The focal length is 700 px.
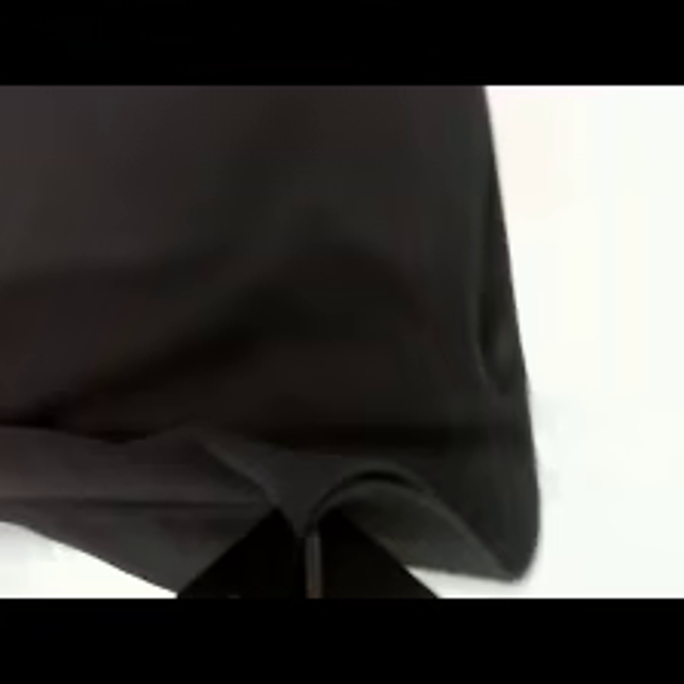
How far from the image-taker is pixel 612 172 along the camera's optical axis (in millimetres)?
176

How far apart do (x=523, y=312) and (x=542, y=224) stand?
0.085 ft

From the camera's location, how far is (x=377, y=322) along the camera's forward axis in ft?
0.72

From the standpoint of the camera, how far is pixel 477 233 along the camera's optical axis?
0.20 m

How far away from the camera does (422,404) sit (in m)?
0.23

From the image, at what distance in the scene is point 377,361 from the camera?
0.741ft

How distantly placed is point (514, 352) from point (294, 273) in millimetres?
73

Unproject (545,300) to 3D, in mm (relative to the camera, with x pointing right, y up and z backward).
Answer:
(70, 22, -196)

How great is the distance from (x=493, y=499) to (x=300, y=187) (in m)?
0.12

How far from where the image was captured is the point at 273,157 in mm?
213

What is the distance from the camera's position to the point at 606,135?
0.17m

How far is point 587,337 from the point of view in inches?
7.63

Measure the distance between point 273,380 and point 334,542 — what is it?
0.306ft

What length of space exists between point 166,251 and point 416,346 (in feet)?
0.30

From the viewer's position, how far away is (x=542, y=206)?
0.614 ft

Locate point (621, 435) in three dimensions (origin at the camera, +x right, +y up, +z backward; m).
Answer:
(0.092, -0.016, -0.200)

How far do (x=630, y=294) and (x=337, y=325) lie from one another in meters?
0.09

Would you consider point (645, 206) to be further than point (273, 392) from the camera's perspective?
No

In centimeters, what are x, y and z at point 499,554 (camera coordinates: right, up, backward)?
(6.8, -5.8, -23.4)
